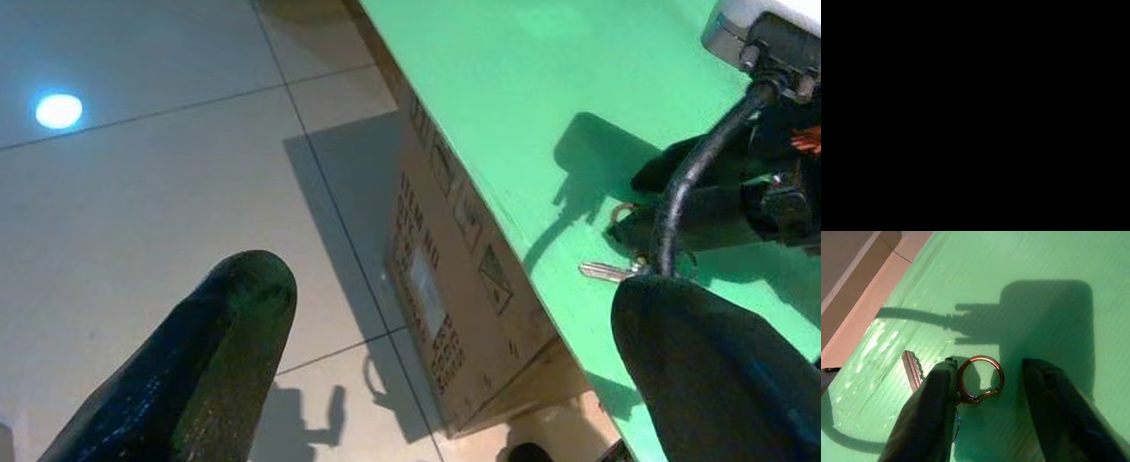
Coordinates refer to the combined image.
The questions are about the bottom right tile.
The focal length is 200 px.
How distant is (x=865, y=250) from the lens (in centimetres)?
69.0

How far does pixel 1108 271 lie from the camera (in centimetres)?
10.5

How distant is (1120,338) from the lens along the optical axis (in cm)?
10.4

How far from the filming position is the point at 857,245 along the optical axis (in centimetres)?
67.5

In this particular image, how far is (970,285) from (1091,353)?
3.00 inches

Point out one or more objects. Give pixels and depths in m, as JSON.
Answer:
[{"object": "keys", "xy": [965, 377], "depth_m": 0.107}]

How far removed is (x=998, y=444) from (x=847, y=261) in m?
0.810

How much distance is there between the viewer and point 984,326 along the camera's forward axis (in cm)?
10.8

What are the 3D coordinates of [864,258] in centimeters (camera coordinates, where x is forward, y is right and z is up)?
(69.4, -40.6, 31.7)

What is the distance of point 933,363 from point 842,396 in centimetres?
5.3

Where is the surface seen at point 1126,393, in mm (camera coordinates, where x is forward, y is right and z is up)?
(101, 78, -25)

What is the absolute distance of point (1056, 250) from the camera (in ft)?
0.353

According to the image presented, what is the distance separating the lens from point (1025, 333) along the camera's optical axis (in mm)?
107

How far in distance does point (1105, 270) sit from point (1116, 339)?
3.8 centimetres

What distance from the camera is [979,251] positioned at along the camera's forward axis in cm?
10.9
